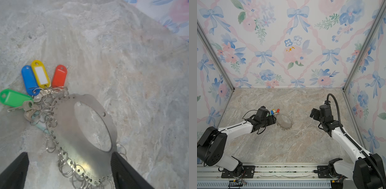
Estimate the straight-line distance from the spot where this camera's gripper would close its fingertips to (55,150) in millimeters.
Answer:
85

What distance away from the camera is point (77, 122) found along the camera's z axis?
0.192m

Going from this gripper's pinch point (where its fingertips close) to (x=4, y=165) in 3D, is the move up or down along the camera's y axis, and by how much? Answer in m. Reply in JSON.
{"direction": "down", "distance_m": 0.036}

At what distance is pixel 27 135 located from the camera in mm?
138

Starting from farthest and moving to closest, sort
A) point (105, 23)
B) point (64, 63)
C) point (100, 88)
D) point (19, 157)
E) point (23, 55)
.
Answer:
point (105, 23) → point (100, 88) → point (64, 63) → point (23, 55) → point (19, 157)

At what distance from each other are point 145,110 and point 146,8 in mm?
367

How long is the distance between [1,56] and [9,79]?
3.6 cm

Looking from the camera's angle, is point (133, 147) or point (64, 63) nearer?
point (64, 63)

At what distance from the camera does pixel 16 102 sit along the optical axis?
0.134 meters

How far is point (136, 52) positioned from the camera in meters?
0.350

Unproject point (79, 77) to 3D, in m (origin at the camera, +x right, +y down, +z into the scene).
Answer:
(-0.032, -0.032, 0.215)

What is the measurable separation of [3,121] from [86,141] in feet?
0.455

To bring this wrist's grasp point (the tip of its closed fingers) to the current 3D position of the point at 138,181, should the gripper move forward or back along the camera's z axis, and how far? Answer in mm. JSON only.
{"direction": "back", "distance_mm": 20}

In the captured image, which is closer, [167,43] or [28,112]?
[28,112]

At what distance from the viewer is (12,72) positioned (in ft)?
0.466

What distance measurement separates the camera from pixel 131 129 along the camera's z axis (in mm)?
270

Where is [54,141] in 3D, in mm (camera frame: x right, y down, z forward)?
(-66, 71, 160)

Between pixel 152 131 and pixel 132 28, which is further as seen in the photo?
pixel 132 28

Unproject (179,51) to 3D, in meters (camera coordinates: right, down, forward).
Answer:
(0.329, -0.161, 0.526)

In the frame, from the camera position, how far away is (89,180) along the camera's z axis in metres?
0.183

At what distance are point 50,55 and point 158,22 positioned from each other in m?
0.474

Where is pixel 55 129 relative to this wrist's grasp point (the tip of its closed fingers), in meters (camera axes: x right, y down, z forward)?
(-0.042, 0.001, 0.074)

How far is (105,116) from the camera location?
0.230 metres

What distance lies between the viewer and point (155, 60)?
1.320 ft

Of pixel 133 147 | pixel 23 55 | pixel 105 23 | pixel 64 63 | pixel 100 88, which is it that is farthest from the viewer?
pixel 105 23

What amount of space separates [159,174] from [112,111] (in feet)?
0.628

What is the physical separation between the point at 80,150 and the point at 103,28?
0.900 ft
